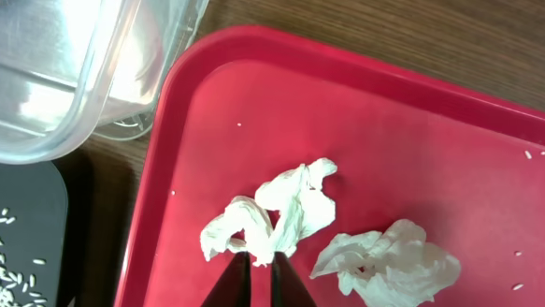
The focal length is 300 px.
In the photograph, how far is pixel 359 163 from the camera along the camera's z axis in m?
0.183

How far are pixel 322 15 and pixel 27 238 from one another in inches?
8.41

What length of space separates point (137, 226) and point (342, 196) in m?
0.119

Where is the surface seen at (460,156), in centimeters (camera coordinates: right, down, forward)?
(11.5, 0.2, 18.8)

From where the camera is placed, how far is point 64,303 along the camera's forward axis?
6.73 inches

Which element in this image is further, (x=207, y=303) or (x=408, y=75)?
(x=408, y=75)

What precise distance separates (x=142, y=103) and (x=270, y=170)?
0.081 m

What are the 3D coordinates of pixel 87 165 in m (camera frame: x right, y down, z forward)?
(-0.106, 0.007, 0.169)

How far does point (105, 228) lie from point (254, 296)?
0.329 ft

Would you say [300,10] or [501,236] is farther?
[501,236]

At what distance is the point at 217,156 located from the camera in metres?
0.174

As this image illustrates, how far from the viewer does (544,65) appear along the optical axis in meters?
0.190

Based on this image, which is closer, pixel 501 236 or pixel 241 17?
pixel 241 17

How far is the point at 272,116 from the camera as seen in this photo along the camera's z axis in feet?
0.572

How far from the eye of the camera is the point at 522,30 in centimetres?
18.6

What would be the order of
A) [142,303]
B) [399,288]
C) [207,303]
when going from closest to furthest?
1. [207,303]
2. [399,288]
3. [142,303]

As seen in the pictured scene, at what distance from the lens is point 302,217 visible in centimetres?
17.0

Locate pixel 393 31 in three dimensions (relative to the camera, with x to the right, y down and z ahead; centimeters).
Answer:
(7.0, -7.1, 17.9)

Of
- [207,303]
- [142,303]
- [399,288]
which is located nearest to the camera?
[207,303]

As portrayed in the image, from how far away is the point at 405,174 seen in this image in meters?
0.187

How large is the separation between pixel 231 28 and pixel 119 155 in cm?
9.6

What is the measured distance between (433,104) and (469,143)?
1.45 inches

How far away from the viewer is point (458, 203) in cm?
19.3
